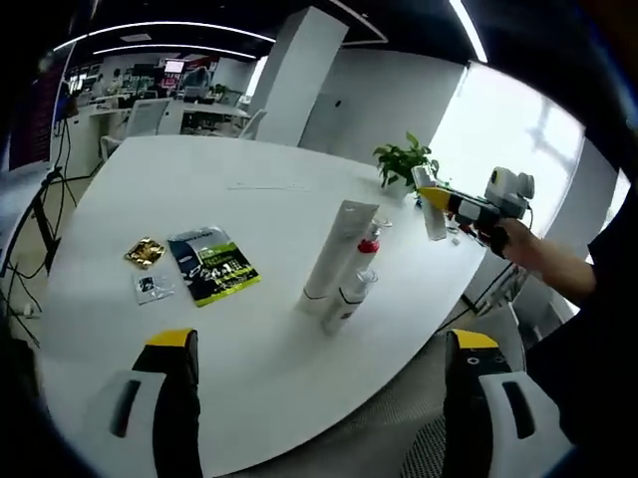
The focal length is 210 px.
### Need depth of point (191, 311) from the camera. A rough figure will do. Don't use digits.
two hundred thirty-six millimetres

### please estimate depth for point (297, 251)
A rough figure will do. Don't use digits.
four hundred twenty-seven millimetres

### For the log: distance between point (191, 311) and point (147, 262)? A rough figure will do. Don't use digits.
one hundred twenty-three millimetres

### What depth would a depth sensor at the camera report for point (467, 284)? A rough figure will do. Don't use digits.
six hundred nine millimetres

### Is point (376, 104) or point (147, 262) the nearer one?
point (147, 262)

